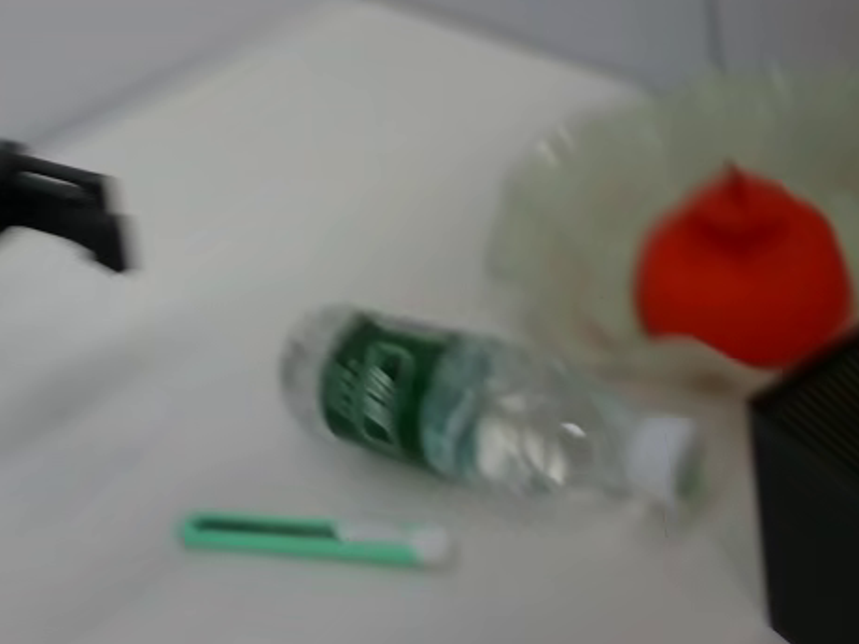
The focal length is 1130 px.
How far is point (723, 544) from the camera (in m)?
0.416
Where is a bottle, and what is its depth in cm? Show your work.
Position in the image: (467, 407)
Endpoints: (287, 343), (697, 487)
Size in pixels = sqrt((697 - 287)^2 + (487 - 343)^2) = 435 px
Actual size ≈ 18.0 cm
Distance from the camera = focal length * actual size / size in pixels = 1130 * 18.0 / 435 = 46.8 cm
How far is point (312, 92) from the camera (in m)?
0.822
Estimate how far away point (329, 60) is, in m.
0.859
